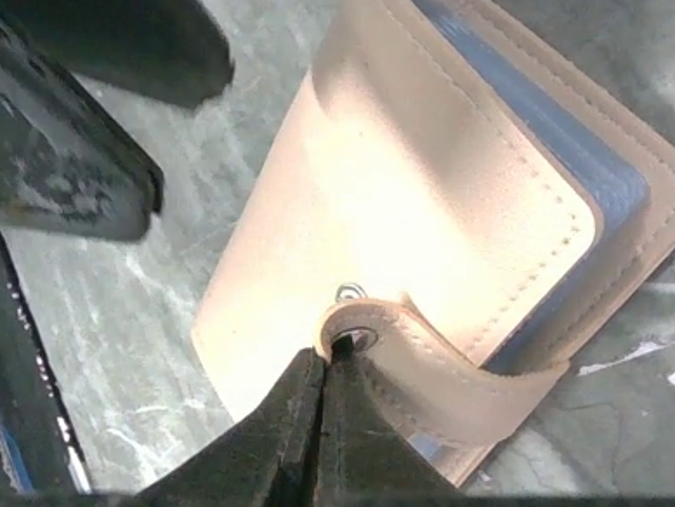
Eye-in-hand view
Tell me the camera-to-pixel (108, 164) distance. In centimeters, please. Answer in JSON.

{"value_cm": 10}

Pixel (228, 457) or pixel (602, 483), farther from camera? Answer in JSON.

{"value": "pixel (602, 483)"}

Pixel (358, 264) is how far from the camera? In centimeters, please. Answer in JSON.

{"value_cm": 15}

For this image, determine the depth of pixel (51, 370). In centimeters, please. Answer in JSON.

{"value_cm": 33}

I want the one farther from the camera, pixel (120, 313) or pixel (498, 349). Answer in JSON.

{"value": "pixel (120, 313)"}

